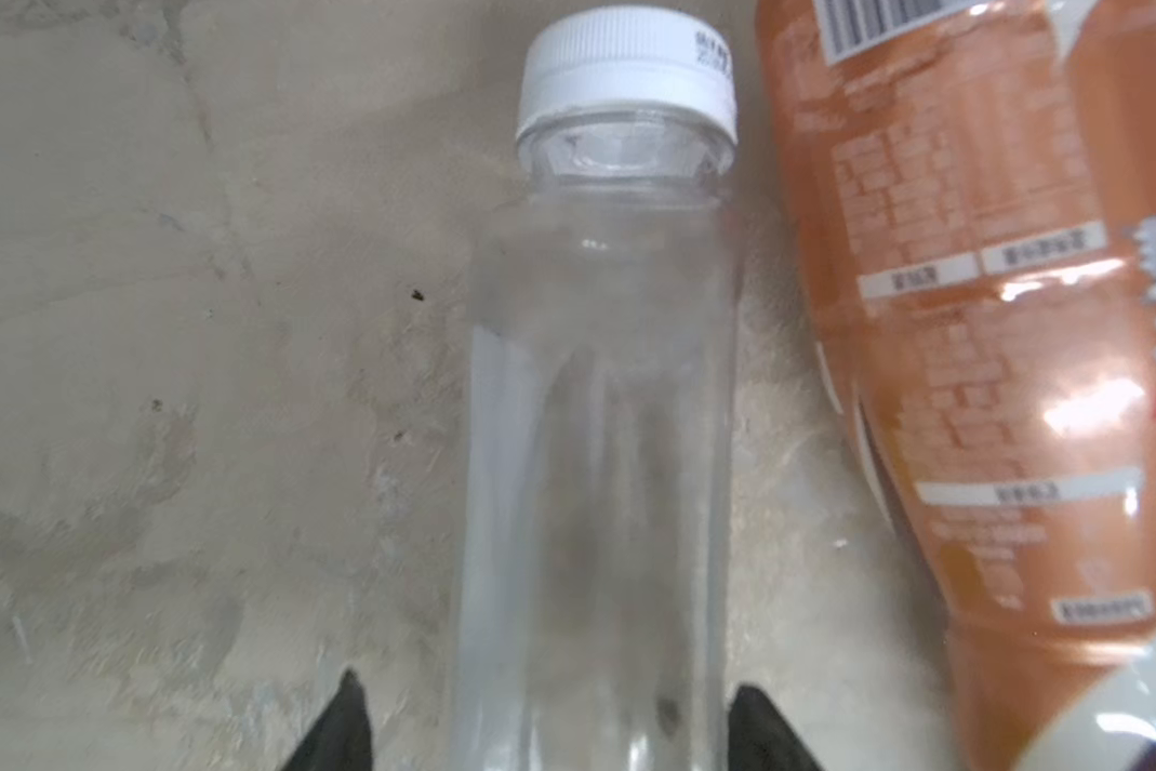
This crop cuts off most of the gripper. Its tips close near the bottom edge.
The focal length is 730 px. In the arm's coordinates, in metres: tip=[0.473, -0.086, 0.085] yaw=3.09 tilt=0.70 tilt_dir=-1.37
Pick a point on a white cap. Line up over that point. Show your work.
White cap: pixel (619, 52)
Going straight down, the gripper lands at: (600, 621)
Offset right in the image ≈ 0.012 m
Offset up in the image ≈ 0.094 m
Image right, in the arm's axes = (cos(yaw), sin(yaw)) = (cos(3.09), sin(3.09)) = (-0.999, 0.052)
Image up, in the arm's axes = (-sin(yaw), cos(yaw)) = (-0.052, -0.999)
Move = offset right × image right + offset up × image up = 0.012 × (-0.999, 0.052) + 0.094 × (-0.052, -0.999) = (-0.017, -0.093) m
Goal = tip + move = (0.473, -0.086) + (-0.017, -0.093) = (0.456, -0.179) m
Distance to move = √((-0.017)² + (-0.093)²) = 0.095 m
Lined up already (within 0.02 m)? 0.095 ≥ 0.02, so no
